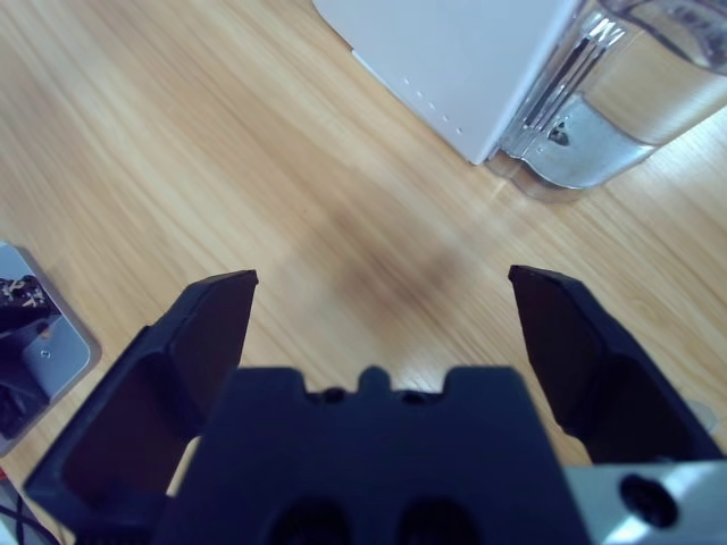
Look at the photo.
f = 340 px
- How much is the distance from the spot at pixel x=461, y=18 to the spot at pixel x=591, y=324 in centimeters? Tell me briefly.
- Roughly 14.7 cm in a straight line.
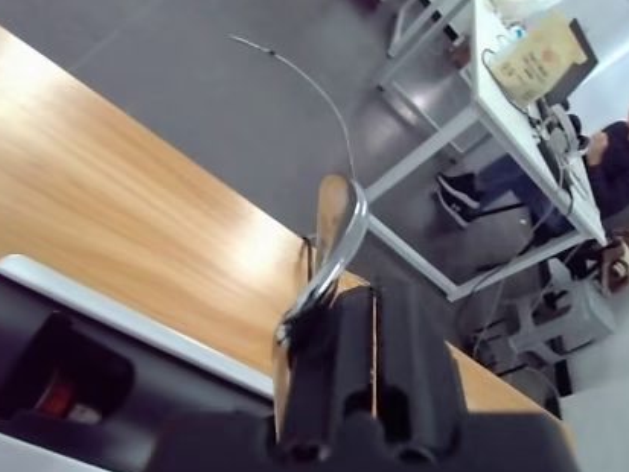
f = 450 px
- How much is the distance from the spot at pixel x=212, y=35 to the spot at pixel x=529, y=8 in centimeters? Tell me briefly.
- Roughly 158.8 cm in a straight line.
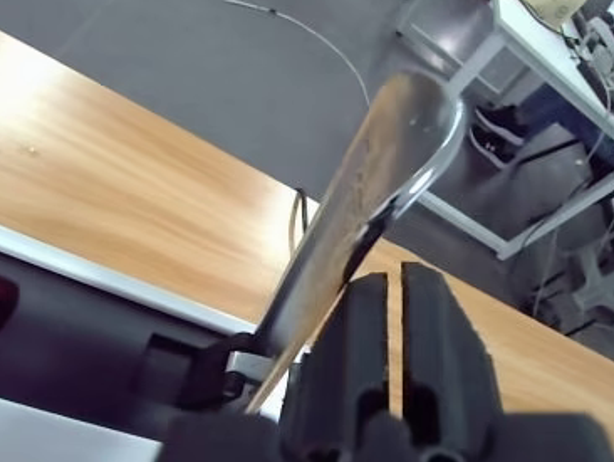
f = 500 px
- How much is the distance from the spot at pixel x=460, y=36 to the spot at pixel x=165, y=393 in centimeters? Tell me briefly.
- Roughly 351.0 cm in a straight line.
